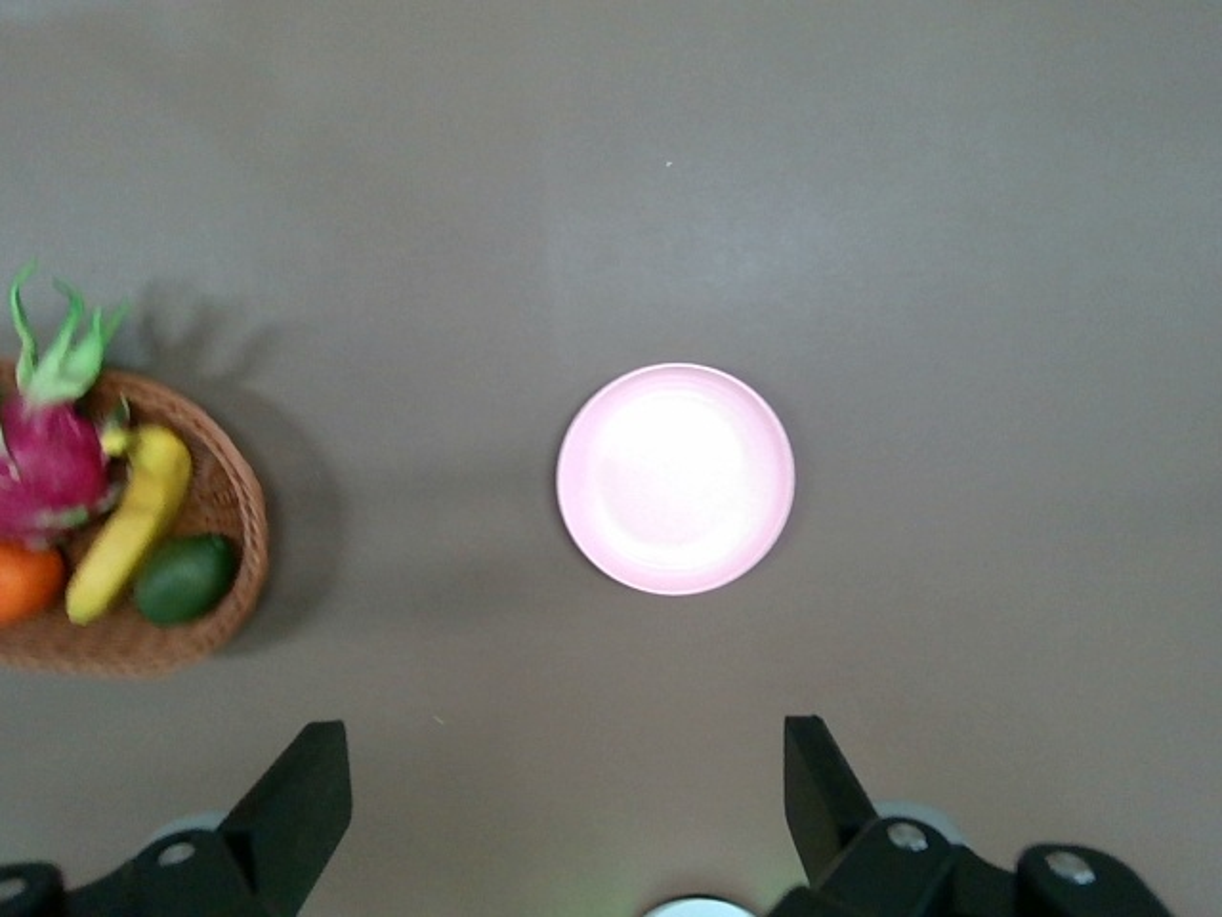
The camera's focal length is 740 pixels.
Query: Measure the width of the pink plate at (676, 457) from the image. (Unit: cm)
Result: I'd say 19.8 centimeters.
Query: Depth reading at the banana at (159, 457), in cm?
Result: I'd estimate 55.6 centimeters.
